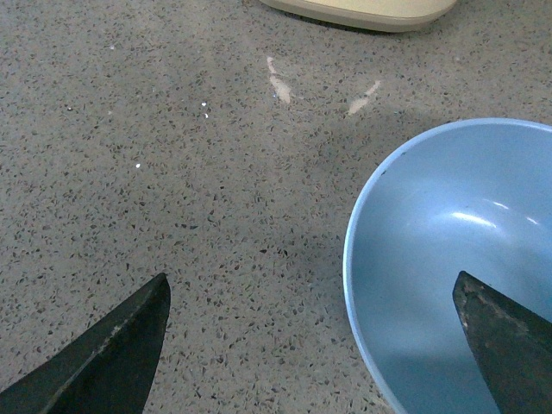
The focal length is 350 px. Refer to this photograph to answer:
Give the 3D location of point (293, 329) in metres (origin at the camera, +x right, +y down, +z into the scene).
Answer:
(0.008, 0.055, 0.162)

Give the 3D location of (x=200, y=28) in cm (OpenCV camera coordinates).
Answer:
(-5.1, -12.4, 23.1)

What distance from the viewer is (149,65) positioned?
0.220 m

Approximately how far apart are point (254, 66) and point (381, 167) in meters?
0.131

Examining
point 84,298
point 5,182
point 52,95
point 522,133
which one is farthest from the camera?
point 52,95

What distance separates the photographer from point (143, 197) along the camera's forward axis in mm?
187

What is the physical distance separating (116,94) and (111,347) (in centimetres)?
18.5

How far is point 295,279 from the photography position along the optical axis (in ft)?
0.558

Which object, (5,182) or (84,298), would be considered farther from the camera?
(5,182)

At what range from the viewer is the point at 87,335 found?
0.238ft

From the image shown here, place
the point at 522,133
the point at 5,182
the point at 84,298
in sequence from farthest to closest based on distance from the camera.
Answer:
the point at 5,182 → the point at 84,298 → the point at 522,133

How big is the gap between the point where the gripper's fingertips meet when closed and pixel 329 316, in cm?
7.0

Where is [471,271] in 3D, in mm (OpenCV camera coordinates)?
(99, 30, 172)

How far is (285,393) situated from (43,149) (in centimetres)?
18.7

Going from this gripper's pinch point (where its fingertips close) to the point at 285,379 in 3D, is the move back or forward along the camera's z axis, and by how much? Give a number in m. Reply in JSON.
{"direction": "forward", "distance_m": 0.052}

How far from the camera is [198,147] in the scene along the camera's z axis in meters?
0.198

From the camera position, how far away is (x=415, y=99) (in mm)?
209

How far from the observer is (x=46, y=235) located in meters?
0.179

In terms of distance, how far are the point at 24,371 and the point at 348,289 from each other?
152 millimetres

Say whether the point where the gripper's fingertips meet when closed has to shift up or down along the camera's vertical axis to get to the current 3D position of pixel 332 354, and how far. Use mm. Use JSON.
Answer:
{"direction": "down", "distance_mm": 44}

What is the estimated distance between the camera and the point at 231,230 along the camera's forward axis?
0.179 metres

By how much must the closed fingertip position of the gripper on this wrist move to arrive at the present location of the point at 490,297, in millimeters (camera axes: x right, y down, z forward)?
(45, 0, -15)

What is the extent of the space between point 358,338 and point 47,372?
8.2cm

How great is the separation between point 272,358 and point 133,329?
0.094 metres

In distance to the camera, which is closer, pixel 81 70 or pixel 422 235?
pixel 422 235

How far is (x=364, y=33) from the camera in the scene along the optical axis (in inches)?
8.97

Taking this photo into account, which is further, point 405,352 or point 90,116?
point 90,116
